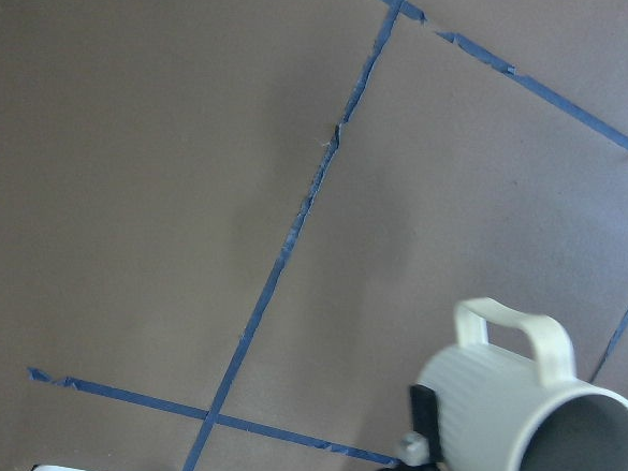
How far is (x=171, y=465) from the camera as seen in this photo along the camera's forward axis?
464 millimetres

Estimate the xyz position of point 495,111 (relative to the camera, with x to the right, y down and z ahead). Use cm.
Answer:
(16.5, -11.3, 45.5)

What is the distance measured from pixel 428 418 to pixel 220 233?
221 mm

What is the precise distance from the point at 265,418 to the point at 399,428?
0.145m

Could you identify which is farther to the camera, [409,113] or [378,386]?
[378,386]

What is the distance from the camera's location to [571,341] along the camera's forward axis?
1.793 feet

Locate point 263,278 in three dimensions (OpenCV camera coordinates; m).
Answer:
(-0.045, 0.038, 0.441)

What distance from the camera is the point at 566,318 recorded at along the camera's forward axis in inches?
21.12

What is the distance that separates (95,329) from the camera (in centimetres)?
41.6

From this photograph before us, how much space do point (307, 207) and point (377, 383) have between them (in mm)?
197

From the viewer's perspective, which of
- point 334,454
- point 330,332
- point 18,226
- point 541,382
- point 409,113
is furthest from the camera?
point 334,454

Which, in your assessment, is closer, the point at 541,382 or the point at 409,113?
the point at 541,382

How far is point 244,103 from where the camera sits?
1.314 feet

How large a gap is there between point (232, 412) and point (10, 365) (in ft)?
0.629

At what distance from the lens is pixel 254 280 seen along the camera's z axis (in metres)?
0.440

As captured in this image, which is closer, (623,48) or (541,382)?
(541,382)

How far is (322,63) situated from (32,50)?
0.213 m

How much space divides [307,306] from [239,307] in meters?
0.062

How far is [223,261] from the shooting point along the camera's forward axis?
1.405 ft

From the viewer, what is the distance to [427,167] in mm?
453

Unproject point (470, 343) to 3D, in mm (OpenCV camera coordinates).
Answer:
(106, 74, 337)

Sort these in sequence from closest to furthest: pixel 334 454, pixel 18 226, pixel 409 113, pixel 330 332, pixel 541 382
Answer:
pixel 541 382
pixel 18 226
pixel 409 113
pixel 330 332
pixel 334 454

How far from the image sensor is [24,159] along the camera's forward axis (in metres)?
0.372
